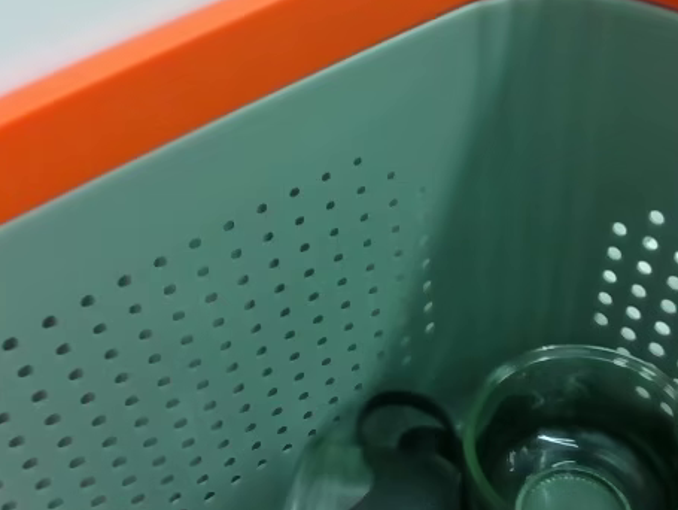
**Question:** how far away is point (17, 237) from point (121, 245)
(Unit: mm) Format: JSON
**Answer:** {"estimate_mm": 26}

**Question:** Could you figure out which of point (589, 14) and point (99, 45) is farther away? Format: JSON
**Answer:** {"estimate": "point (589, 14)"}

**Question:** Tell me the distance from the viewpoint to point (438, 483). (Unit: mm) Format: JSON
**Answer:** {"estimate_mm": 260}

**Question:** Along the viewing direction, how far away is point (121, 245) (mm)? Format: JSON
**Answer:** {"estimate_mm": 216}

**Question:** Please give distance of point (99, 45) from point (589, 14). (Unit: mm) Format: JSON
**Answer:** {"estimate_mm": 126}

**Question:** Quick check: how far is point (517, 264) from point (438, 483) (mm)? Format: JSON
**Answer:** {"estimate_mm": 81}

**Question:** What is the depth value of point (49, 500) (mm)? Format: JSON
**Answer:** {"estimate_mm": 248}

